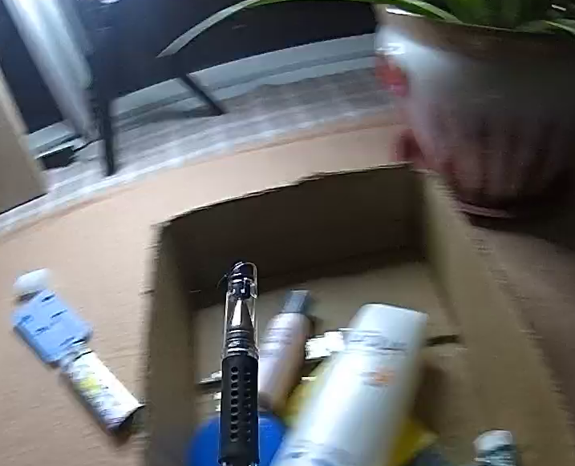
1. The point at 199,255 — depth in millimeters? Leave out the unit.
317
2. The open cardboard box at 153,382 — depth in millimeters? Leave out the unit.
217
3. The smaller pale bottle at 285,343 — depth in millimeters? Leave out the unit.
261
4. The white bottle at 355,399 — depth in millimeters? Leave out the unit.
216
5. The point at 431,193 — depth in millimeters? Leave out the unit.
292
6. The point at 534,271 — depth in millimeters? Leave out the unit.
304
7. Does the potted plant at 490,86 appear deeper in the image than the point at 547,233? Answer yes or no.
no
